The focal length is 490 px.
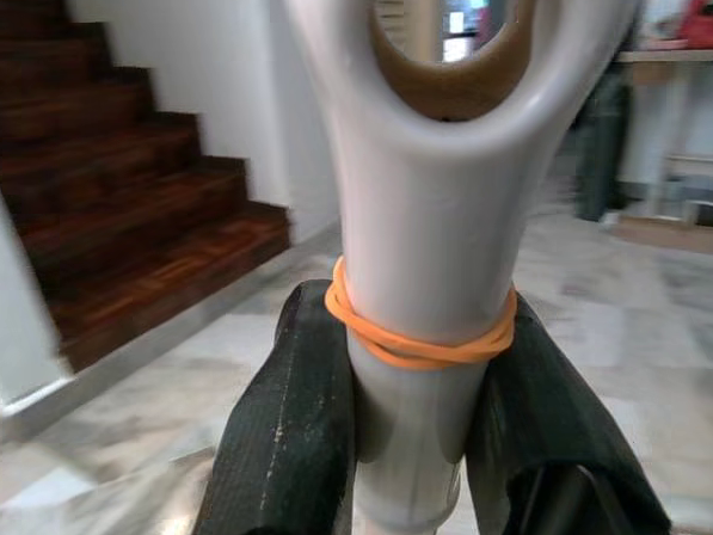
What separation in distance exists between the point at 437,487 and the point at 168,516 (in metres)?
1.046

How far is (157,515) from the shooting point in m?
0.958

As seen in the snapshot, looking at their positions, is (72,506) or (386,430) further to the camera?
(72,506)

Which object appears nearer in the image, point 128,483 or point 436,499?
point 436,499

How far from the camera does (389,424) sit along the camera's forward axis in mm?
72

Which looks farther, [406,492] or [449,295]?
[406,492]

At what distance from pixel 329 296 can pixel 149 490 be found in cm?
112.2

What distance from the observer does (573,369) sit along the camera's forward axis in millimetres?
73

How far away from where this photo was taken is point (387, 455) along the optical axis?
78 mm

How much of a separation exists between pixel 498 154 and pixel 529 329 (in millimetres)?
34

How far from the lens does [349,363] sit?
7.2cm

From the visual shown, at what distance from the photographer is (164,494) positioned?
3.254 ft

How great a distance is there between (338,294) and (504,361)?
0.093 ft

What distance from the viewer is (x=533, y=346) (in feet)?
0.245

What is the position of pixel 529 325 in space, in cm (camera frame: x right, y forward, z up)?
(2.9, 8.0, -1.0)

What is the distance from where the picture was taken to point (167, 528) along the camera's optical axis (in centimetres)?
93.3

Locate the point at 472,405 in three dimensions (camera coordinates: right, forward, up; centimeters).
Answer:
(1.7, 7.2, -2.1)

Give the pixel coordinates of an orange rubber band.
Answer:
[418,344]
